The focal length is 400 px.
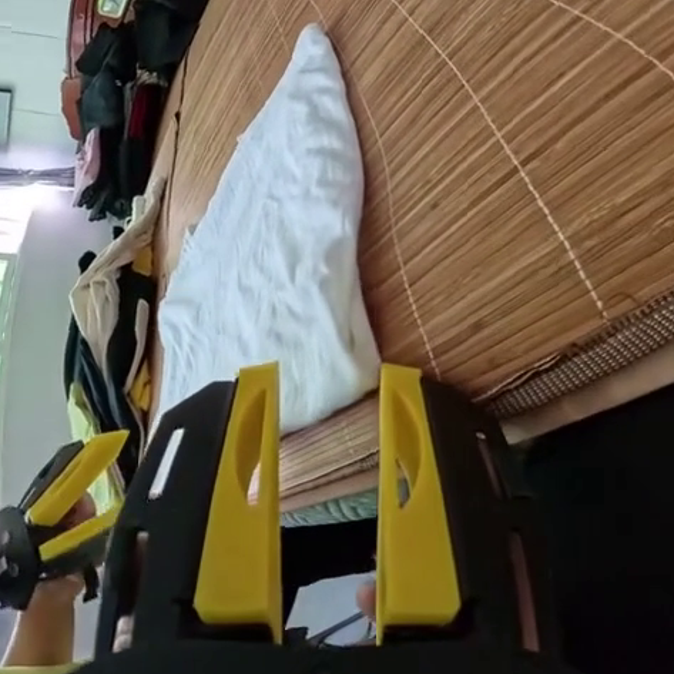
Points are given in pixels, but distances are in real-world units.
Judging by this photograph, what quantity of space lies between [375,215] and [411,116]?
0.248 ft

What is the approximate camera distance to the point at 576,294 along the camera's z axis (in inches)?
4.96

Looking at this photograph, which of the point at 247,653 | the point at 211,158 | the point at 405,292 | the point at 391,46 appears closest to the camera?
the point at 247,653

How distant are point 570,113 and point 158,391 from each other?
2.667 feet

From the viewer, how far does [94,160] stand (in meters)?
1.40

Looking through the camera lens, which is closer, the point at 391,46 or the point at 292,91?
the point at 391,46

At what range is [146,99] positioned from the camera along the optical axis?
149.9 centimetres

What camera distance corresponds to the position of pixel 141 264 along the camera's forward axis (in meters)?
1.04

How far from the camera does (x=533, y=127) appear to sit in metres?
0.15

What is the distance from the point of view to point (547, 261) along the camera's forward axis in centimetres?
13.5

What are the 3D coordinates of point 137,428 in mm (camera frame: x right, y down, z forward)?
(-484, 210, 872)

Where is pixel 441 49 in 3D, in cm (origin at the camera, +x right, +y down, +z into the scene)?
(6.7, -19.1, 22.3)

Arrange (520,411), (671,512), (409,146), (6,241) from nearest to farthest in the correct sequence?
(671,512), (520,411), (409,146), (6,241)

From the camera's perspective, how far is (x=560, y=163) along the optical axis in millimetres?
134

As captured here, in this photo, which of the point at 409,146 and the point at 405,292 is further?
the point at 409,146

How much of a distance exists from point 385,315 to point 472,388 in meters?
0.06

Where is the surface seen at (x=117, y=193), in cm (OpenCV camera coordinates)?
(-89.8, -61.6, 146.1)

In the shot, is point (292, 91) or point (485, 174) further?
point (292, 91)

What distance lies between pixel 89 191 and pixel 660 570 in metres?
1.90

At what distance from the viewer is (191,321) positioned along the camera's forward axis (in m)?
0.57

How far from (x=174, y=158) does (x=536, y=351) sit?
3.602 ft

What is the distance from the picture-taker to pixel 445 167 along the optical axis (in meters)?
0.19

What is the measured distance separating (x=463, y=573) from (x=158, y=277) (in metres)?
0.99
